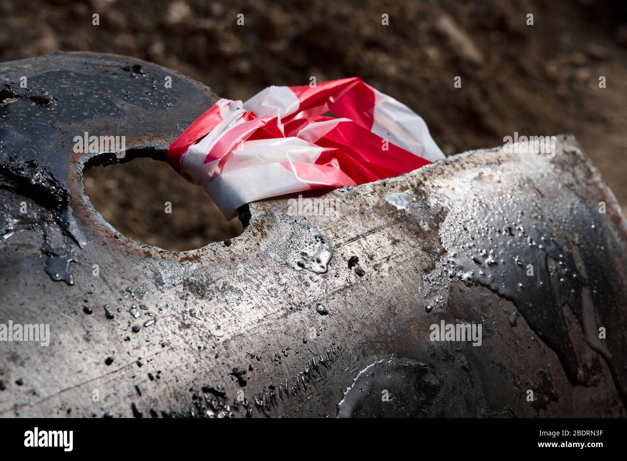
<question>Depth of the crumpled red and white plastic tape from the viewer?</question>
<answer>~0.628 m</answer>
<question>hey which is further back, the spot at pixel (537,165) or the spot at pixel (435,347)</question>
<answer>the spot at pixel (537,165)</answer>
<question>If I'm looking through this camera, how far away is the spot at pixel (471,223)?</question>
<answer>~0.622 m</answer>
<question>How far from the camera would you say the spot at pixel (416,154) is?</question>
<answer>~0.684 m</answer>
